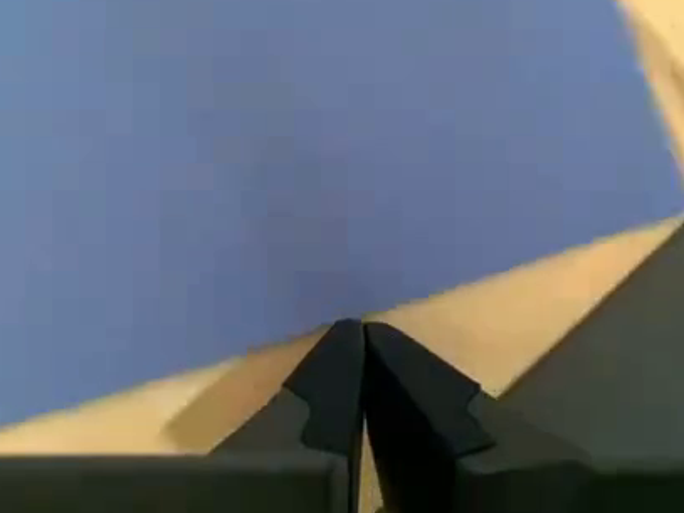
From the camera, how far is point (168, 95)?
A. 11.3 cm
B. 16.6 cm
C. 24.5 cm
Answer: A
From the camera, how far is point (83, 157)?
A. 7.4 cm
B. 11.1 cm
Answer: B
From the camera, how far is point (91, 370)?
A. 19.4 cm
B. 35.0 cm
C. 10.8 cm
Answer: C
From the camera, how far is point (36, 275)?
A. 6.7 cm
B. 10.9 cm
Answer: B
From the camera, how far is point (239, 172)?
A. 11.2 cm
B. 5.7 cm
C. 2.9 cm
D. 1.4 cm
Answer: A
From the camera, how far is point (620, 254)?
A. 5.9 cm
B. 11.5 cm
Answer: B
